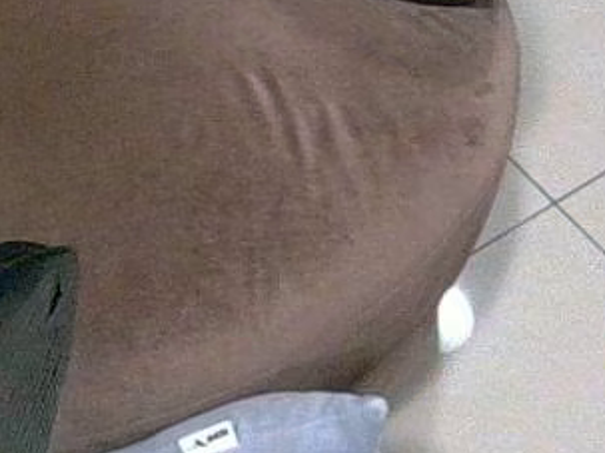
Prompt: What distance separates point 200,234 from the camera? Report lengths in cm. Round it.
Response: ~50 cm

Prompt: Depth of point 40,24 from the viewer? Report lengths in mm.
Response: ~590 mm

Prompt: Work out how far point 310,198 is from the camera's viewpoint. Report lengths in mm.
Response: ~519 mm

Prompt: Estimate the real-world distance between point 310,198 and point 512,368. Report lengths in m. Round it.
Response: ~0.44 m

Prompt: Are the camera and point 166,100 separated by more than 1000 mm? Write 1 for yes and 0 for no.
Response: 0

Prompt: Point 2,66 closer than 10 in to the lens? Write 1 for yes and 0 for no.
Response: 0

